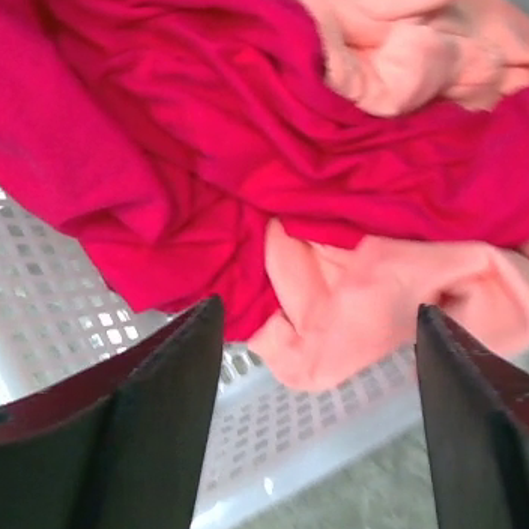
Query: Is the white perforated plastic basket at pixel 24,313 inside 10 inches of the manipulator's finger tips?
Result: yes
